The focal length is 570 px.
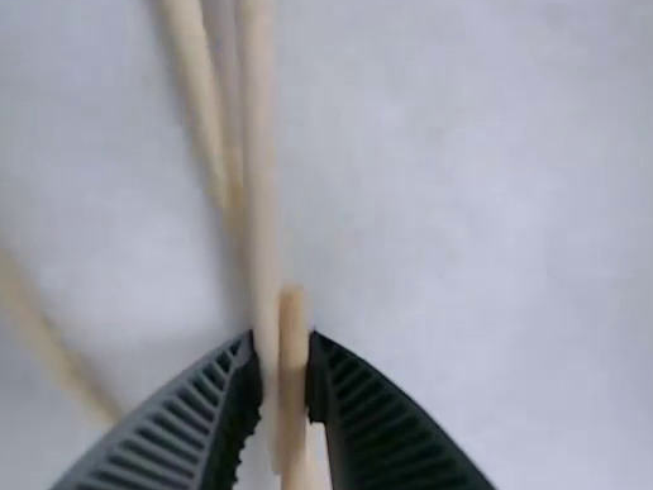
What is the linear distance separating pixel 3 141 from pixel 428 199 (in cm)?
8.1

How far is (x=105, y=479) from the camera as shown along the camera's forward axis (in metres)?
0.09

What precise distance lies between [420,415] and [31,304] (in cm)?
8.3

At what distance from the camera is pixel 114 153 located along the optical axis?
0.344ft

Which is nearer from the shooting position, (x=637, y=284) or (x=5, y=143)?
(x=5, y=143)

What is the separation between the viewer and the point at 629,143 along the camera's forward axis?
0.373 ft

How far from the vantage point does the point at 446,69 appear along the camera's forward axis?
0.339ft

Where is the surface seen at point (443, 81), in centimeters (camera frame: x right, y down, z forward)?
(2.1, -2.9, 10.4)

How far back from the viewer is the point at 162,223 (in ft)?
0.37

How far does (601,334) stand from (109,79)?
4.78 inches

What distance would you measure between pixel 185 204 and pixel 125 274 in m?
0.02

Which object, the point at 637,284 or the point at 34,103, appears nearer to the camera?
the point at 34,103

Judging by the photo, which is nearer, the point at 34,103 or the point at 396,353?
the point at 34,103

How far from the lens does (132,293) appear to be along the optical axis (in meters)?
0.12

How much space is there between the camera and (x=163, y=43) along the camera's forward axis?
97mm

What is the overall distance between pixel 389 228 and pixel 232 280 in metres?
0.04

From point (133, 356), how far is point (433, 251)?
0.07 metres

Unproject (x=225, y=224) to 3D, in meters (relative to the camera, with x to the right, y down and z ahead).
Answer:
(-0.020, -0.004, 0.115)

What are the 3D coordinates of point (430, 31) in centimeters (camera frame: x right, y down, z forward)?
(1.8, -3.7, 10.0)

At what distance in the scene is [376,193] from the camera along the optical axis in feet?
0.38

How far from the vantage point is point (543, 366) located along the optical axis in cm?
14.2
